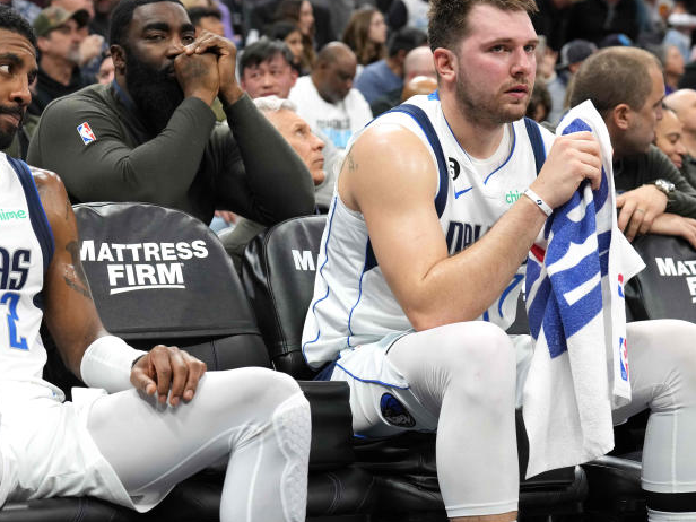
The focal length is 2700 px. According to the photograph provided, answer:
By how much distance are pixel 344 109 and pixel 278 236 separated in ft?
23.9

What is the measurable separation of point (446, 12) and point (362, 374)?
1.00 metres

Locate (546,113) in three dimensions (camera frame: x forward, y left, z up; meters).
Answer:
(13.72, -1.00, 0.75)

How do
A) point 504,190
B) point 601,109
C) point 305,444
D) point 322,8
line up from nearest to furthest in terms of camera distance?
point 305,444
point 504,190
point 601,109
point 322,8

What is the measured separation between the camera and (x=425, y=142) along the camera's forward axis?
20.7 feet

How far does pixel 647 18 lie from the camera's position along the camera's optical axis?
23924 mm

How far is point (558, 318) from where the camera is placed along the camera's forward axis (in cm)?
605

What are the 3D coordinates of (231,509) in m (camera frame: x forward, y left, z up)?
(5.26, 0.23, -0.48)

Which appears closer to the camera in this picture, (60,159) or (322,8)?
(60,159)

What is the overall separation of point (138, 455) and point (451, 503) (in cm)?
67

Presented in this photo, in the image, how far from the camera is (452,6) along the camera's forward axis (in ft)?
21.7

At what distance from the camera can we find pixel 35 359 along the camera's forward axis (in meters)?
5.84

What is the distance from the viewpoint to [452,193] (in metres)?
6.39

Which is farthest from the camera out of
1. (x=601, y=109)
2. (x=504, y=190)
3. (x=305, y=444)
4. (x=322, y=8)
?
(x=322, y=8)

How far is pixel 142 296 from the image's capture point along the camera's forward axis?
679 centimetres

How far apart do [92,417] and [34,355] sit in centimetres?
41

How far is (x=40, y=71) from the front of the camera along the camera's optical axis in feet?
41.8

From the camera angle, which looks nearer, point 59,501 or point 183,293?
point 59,501

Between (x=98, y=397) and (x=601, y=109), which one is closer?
(x=98, y=397)

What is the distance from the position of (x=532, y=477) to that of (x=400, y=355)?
479 millimetres

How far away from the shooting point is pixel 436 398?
571 cm

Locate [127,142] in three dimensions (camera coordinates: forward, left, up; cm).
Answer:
(797, 65, 35)

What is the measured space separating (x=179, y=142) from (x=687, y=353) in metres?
1.90
